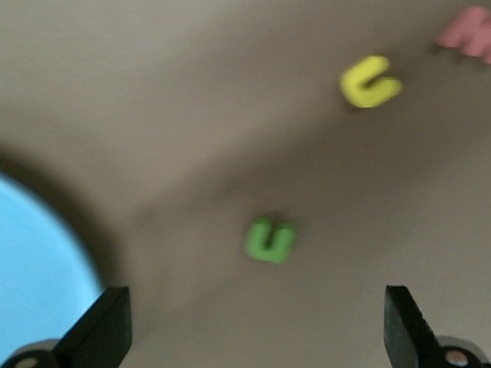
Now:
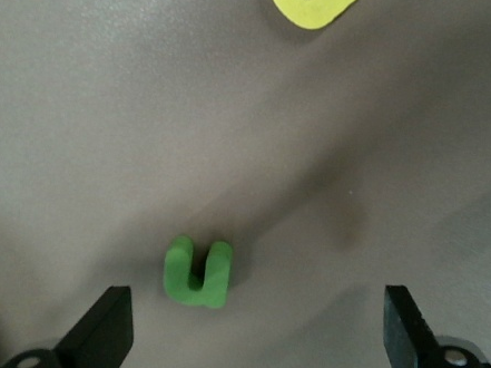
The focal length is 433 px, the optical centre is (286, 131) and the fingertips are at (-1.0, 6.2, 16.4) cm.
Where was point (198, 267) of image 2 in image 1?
[269, 235]
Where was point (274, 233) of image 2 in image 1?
[321, 220]
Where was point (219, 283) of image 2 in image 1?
[283, 248]
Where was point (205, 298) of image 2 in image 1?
[271, 256]
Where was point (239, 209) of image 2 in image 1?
[302, 203]
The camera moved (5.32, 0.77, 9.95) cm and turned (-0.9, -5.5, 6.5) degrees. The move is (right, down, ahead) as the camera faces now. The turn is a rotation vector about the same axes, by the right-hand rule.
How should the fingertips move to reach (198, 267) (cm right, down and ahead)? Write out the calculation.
Match in image 1: (269, 235)
Lens distortion: small
Corrected for the turn = (269, 235) rotated by (0.9, 5.5, -6.5) degrees = (322, 227)
Shift in x = 322 − 198 = 124 px
Pixels from centre = 322 − 286 = 36 px
Depth = (focal length × move right − pixels from centre × move ahead) / shift = (433 × 5.32 − 36 × 9.95) / 124 = (2303.56 − 358.2) / 124 = 1945.36 / 124 = 15.7 cm
Right of the camera = (x − centre x) × depth / focal length = (198 − 286) × 15.7 / 433 = -3.2 cm
Down from the camera = (y − centre y) × depth / focal length = (267 − 131) × 15.7 / 433 = 4.9 cm
Offset = (right, down, depth) − fingertips = (-3.2, 4.9, 15.7) − (-1.0, 6.2, 16.4) = (-2.2, -1.3, -0.7) cm
Between the fingers? maybe
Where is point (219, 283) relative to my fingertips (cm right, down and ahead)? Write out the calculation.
Match in image 1: (283, 248)
Lens distortion: small
Corrected for the turn = (283, 248) rotated by (0.9, 5.5, -6.5) degrees = (337, 239)
Shift in x = 337 − 219 = 118 px
Pixels from centre = 337 − 286 = 51 px
Depth = (focal length × move right − pixels from centre × move ahead) / shift = (433 × 5.32 − 51 × 9.95) / 118 = (2303.56 − 507.45) / 118 = 1796.11 / 118 = 15.2 cm
Right of the camera = (x − centre x) × depth / focal length = (219 − 286) × 15.2 / 433 = -2.4 cm
Down from the camera = (y − centre y) × depth / focal length = (283 − 131) × 15.2 / 433 = 5.3 cm
Offset = (right, down, depth) − fingertips = (-2.4, 5.3, 15.2) − (-1.0, 6.2, 16.4) = (-1.4, -0.9, -1.2) cm
Between the fingers? yes
